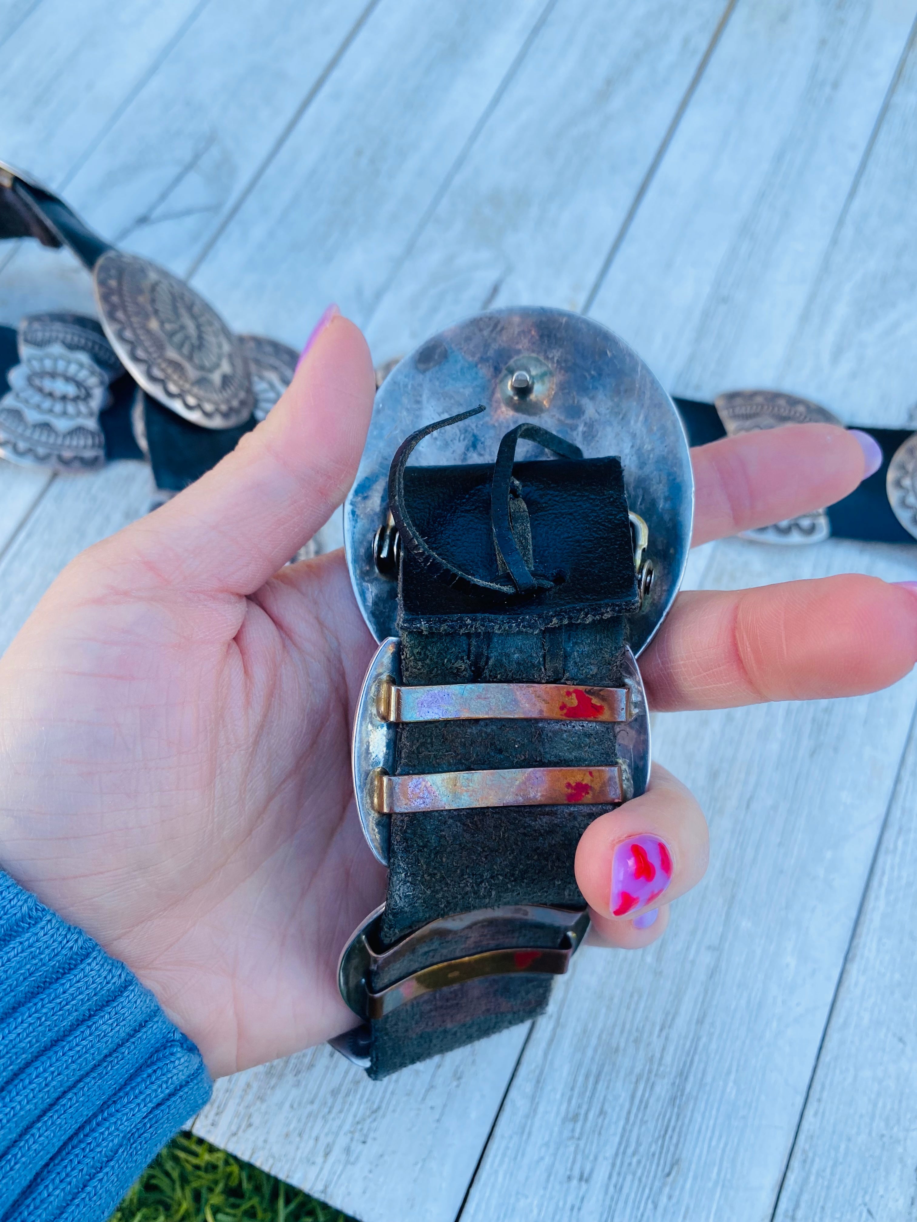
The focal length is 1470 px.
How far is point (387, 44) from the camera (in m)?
0.40
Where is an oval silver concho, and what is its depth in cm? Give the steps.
Pixel: (561, 403)
Edges: (371, 430), (683, 435)
Span in pixels = sqrt((683 - 371)**2 + (435 - 430)**2) = 312 px
True span ~ 6.0 cm
Depth = focal length * true span / span in pixels = 1470 * 6.0 / 312 = 28.3 cm
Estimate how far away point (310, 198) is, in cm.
38.7
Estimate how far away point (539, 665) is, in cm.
26.0
